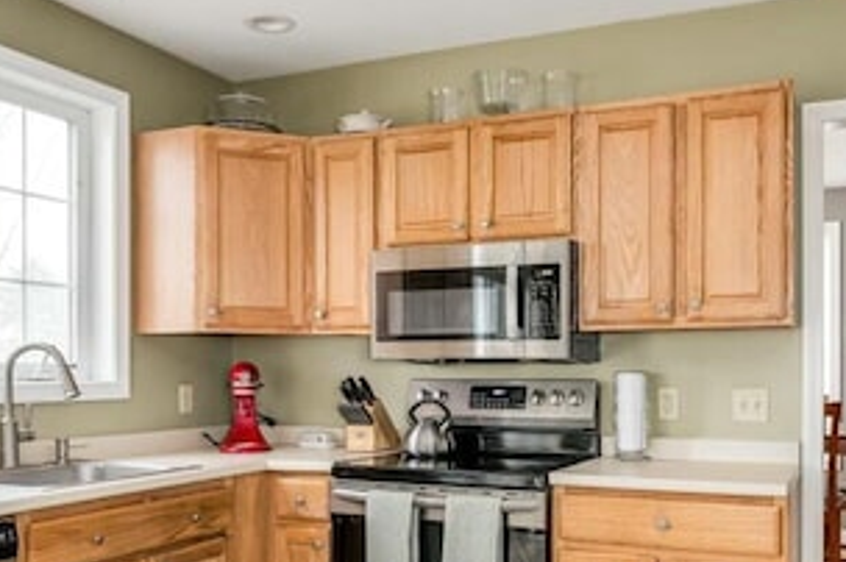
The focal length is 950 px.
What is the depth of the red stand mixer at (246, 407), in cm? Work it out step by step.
Opposite edges: (242, 361), (246, 453)
Real size ≈ 36.7 cm
Apparent size = √((246 - 242)² + (453 - 361)²) = 92 px
Distance from the camera = focal length × real size / apparent size = 950 × 36.7 / 92 = 379.0 cm
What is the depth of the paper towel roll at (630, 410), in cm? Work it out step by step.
Opposite edges: (631, 371), (631, 459)
Real size ≈ 31.2 cm
Apparent size = 459 - 371 = 88 px
Distance from the camera = focal length × real size / apparent size = 950 × 31.2 / 88 = 336.8 cm
